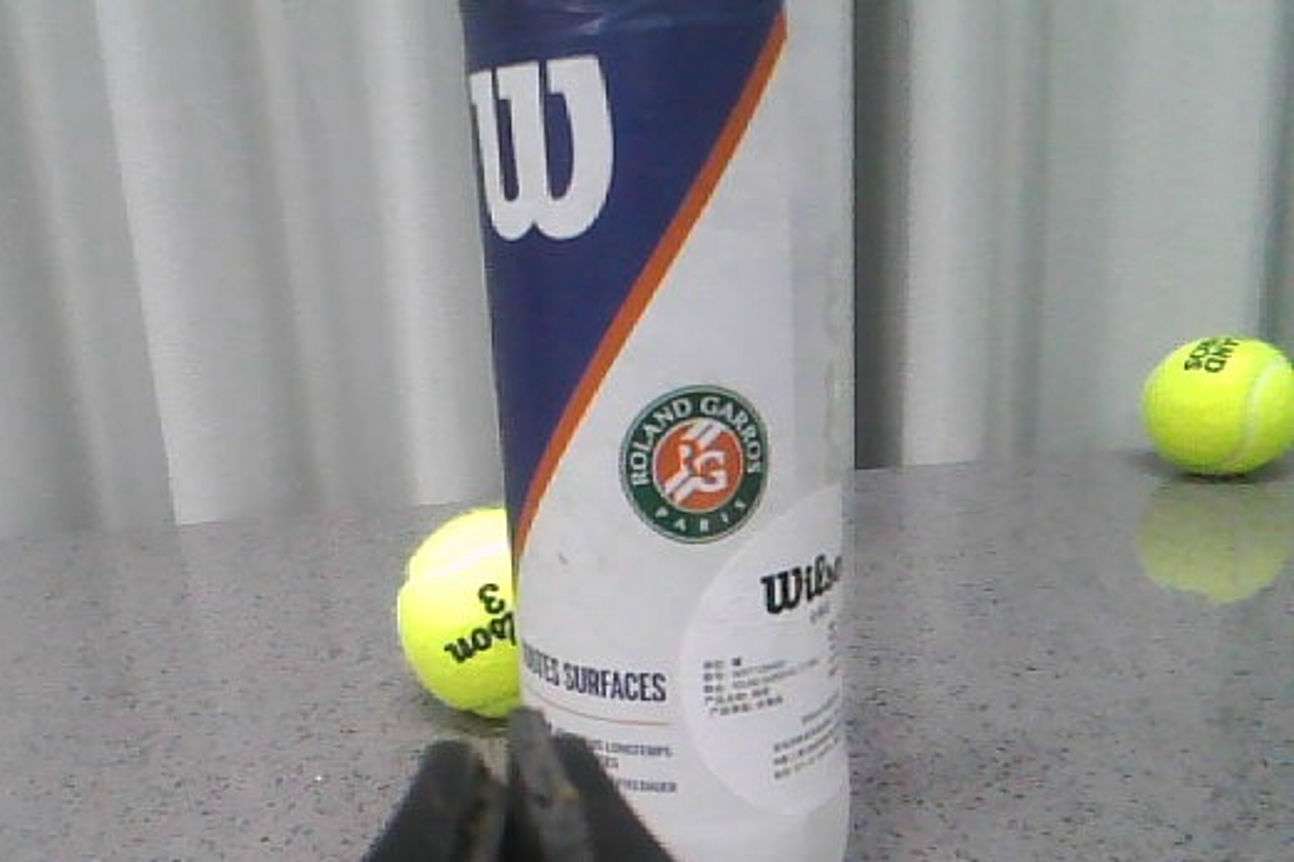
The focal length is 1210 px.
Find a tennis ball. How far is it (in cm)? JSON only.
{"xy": [1220, 398], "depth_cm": 56.2}
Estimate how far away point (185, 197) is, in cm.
63.6
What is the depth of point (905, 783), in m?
0.338
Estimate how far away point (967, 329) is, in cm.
64.7
